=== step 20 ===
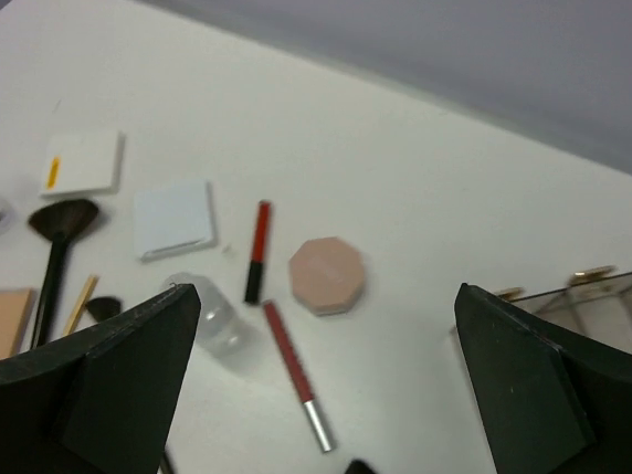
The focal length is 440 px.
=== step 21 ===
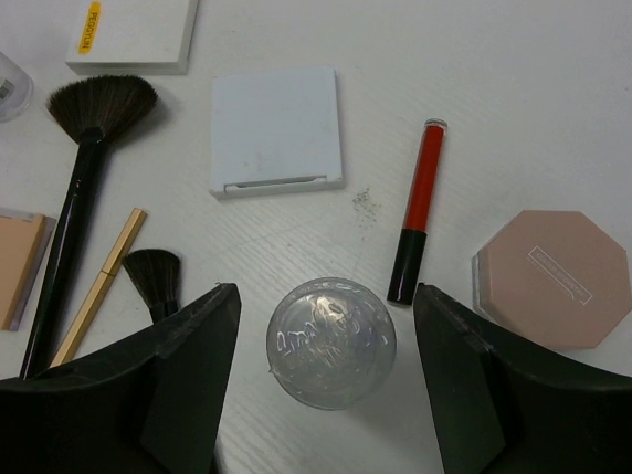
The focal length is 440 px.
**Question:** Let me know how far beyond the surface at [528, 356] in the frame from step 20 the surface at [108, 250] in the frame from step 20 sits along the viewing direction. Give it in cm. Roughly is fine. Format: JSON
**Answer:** {"value_cm": 33}

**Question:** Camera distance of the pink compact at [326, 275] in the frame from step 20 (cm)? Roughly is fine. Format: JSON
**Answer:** {"value_cm": 37}

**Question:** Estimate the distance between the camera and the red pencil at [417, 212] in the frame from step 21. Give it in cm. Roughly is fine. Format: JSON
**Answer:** {"value_cm": 23}

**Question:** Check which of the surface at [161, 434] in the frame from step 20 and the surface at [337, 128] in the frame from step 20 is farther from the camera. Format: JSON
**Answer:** {"value": "surface at [337, 128] in the frame from step 20"}

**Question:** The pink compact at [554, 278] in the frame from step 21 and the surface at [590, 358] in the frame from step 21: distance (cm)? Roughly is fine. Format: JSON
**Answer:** {"value_cm": 5}

